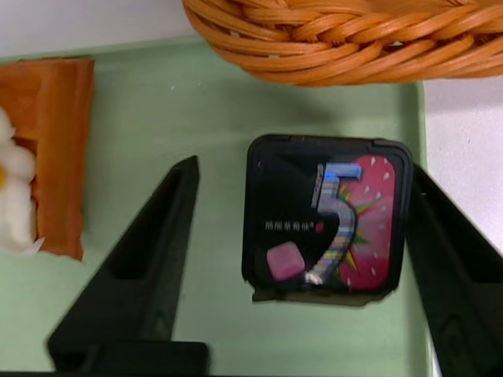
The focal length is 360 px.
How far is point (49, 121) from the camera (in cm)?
13.9
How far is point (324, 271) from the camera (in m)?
0.09
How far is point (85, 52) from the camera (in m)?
0.18
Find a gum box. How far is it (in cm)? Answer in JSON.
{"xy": [325, 216], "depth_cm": 9.2}
